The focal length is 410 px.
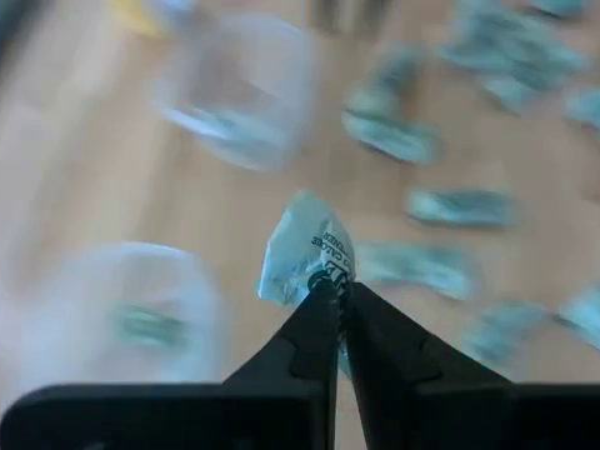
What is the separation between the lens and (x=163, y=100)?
32.4cm

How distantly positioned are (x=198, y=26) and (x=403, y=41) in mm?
181

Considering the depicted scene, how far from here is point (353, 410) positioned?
19.4 centimetres

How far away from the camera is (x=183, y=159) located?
0.956 ft

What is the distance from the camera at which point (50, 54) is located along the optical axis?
15.38 inches

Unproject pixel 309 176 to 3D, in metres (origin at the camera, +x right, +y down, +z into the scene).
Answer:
(0.006, -0.031, 0.259)

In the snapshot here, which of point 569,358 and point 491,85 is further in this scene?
point 491,85

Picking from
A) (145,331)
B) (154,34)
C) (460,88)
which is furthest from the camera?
(154,34)

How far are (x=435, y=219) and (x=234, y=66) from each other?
0.202 meters

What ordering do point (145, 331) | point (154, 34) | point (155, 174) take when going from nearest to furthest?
1. point (145, 331)
2. point (155, 174)
3. point (154, 34)

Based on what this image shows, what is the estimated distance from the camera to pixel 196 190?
0.907 feet

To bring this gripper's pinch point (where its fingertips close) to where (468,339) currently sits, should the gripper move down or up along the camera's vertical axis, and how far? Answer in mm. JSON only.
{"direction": "down", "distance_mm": 36}

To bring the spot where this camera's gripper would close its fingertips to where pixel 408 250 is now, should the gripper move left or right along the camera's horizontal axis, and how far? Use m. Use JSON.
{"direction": "right", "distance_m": 0.046}

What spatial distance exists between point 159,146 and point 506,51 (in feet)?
0.811

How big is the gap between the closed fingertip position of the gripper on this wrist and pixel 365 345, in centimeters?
2.8

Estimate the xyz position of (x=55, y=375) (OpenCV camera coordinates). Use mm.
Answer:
(-147, 90, 241)

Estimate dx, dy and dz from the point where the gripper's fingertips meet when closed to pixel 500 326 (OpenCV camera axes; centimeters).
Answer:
(8.5, 2.9, 8.2)

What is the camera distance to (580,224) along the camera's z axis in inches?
8.10

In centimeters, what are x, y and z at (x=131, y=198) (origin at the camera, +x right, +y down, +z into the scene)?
(-11.9, -1.9, 28.8)

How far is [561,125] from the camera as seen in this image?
0.760 feet

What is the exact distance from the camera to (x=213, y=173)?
28.0 centimetres

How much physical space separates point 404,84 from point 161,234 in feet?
0.624

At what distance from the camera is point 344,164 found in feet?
0.842

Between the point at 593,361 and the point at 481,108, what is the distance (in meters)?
0.153

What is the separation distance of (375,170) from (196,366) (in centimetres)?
15.4

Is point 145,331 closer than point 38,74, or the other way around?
point 145,331

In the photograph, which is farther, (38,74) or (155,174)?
(38,74)
